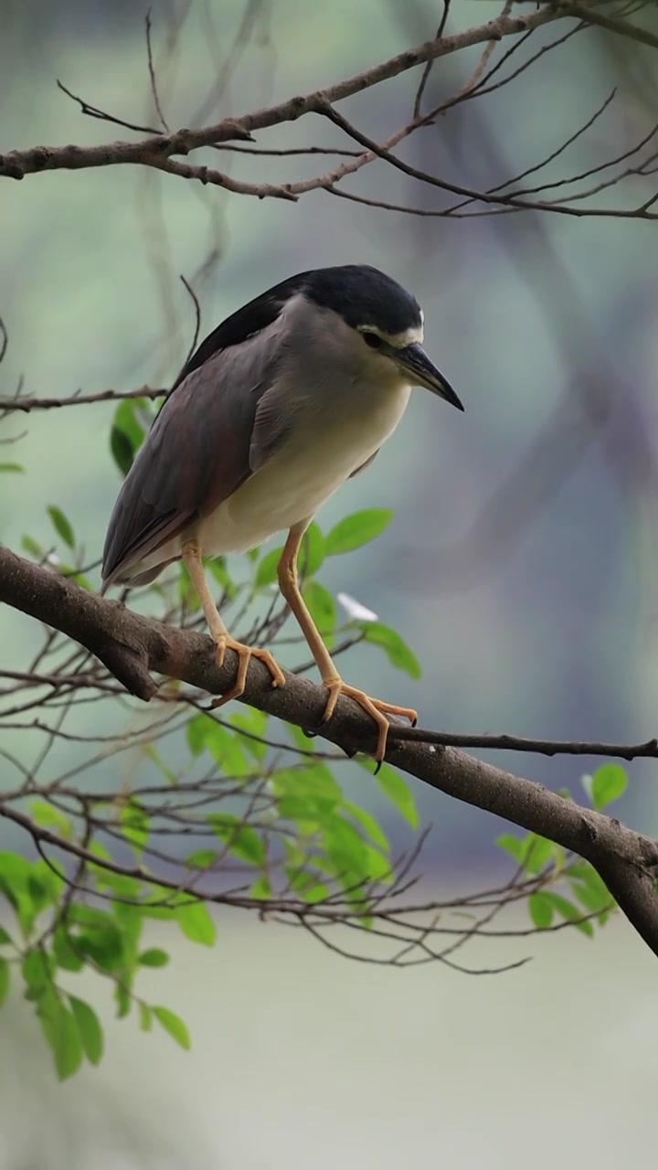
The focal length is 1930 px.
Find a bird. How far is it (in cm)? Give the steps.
Pixel: (273, 443)
Edges: (213, 703), (361, 264)
Span in pixels = sqrt((361 - 213)**2 + (703 - 264)**2) = 463 px
Real span ~ 38.0 cm
Distance = focal length * real span / span in pixels = 1930 * 38.0 / 463 = 158.4 cm
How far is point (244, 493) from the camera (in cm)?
161.1
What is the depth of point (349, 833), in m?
1.72
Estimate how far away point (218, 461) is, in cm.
159.6
